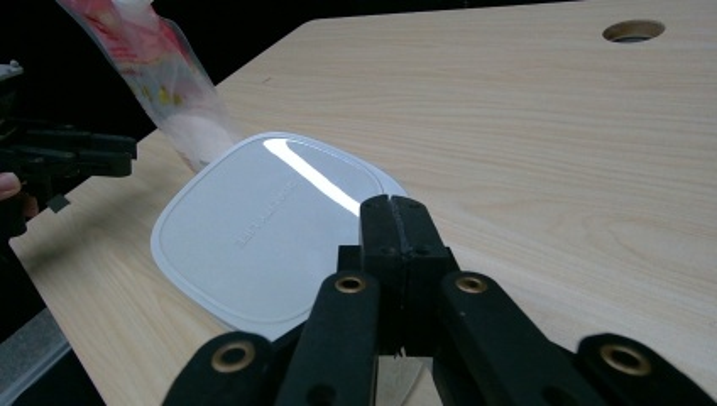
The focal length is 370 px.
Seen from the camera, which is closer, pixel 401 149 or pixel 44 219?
pixel 401 149

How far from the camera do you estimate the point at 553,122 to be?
30.3cm

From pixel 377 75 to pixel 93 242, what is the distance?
373mm

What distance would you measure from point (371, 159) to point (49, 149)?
0.293 metres

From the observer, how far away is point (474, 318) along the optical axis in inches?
2.43

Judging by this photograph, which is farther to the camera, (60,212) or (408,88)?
(60,212)

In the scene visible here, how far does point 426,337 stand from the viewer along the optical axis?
0.265 feet

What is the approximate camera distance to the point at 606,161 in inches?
10.19

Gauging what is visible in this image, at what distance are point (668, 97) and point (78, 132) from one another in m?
0.525

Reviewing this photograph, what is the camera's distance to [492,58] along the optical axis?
405mm

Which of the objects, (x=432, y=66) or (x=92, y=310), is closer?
(x=92, y=310)

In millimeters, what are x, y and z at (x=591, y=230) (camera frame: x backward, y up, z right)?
(-225, -17, 143)

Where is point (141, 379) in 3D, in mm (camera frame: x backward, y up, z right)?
(-247, -120, -147)

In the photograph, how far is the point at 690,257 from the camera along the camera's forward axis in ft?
0.645

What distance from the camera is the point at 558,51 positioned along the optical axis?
376 millimetres

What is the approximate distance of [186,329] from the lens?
0.873 feet

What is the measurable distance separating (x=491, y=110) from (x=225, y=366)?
337 millimetres
